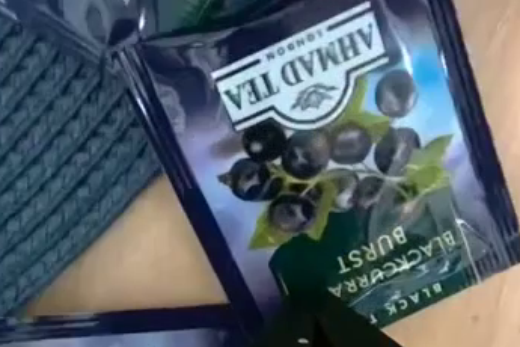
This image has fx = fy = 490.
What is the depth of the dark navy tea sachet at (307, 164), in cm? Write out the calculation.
Real size ≈ 6.0 cm
Endpoints: (189, 215), (477, 91)
Size in pixels = √((477 - 189)² + (215 - 91)²) = 314 px
Depth = focal length · real size / size in pixels = 490 · 6.0 / 314 = 9.4 cm
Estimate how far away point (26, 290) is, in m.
0.096
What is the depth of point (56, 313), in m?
0.099
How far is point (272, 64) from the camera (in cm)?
8.8
